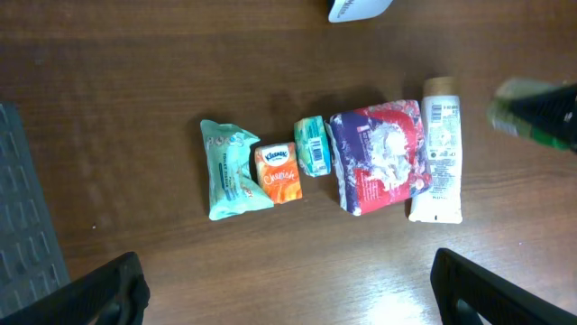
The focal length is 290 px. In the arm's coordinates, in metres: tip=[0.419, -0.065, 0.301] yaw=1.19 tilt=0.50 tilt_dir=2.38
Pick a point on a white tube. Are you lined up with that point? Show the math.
White tube: pixel (435, 208)
Spot straight below the gripper: (244, 191)
Gap right in the picture ≈ 0.282 m
Gap up in the picture ≈ -0.029 m
Picture right, in the arm's axes = (cos(yaw), sin(yaw)) = (cos(1.19), sin(1.19)) = (0.372, 0.928)
Picture up, in the arm's axes = (-sin(yaw), cos(yaw)) = (-0.928, 0.372)
Move = gap right × picture right + gap up × picture up = 0.282 × (0.372, 0.928) + (-0.029) × (-0.928, 0.372) = (0.132, 0.251) m
Goal = tip + move = (0.419, -0.065) + (0.132, 0.251) = (0.551, 0.186) m
Distance to move = √(0.132² + 0.251²) = 0.284 m
Lined up (within 0.02 m)? 0.284 ≥ 0.02, so no
